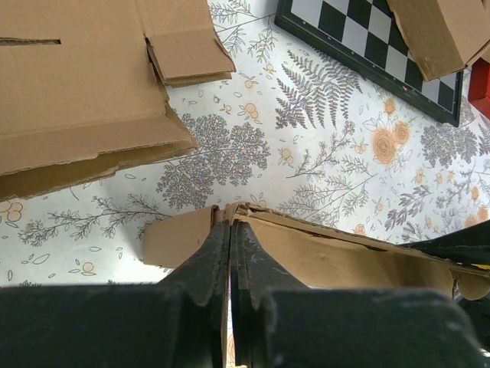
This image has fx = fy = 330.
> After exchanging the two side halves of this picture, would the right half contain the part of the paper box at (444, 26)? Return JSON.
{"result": "no"}
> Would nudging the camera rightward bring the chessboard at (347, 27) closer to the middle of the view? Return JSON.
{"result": "yes"}
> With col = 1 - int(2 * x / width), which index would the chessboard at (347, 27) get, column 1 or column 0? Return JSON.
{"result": "column 0"}
